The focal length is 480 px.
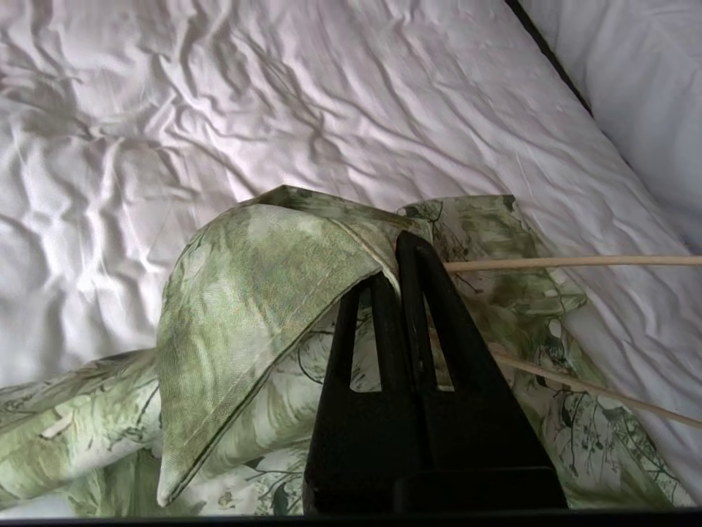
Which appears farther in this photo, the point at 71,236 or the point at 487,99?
the point at 487,99

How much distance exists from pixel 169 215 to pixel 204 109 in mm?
143

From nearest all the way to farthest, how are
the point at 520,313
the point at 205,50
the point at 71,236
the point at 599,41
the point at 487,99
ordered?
1. the point at 71,236
2. the point at 520,313
3. the point at 205,50
4. the point at 487,99
5. the point at 599,41

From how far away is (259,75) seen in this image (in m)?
0.560

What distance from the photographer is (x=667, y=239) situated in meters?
0.616

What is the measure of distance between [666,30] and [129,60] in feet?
3.652

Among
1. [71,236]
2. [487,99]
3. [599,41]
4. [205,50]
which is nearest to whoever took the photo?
[71,236]

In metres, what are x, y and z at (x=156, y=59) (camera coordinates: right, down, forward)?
(-0.214, -0.225, 0.526)

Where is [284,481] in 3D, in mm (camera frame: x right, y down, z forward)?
(-48, 157, 339)

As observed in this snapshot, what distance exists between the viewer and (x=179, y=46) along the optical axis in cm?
54.5

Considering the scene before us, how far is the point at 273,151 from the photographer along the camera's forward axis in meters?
0.507

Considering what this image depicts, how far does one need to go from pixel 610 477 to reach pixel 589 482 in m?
0.028

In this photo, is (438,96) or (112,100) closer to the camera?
(112,100)

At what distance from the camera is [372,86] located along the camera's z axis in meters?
0.602

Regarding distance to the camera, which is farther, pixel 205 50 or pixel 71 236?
pixel 205 50

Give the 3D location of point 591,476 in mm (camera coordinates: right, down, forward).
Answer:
(215, 190, 422)

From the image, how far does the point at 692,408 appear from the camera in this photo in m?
0.492

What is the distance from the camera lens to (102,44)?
0.517 metres

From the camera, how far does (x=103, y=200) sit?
425 mm

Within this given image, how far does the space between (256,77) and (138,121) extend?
14.6cm

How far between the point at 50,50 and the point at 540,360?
23.30 inches

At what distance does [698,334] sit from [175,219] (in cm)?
58.6

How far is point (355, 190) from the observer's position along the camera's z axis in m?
0.503
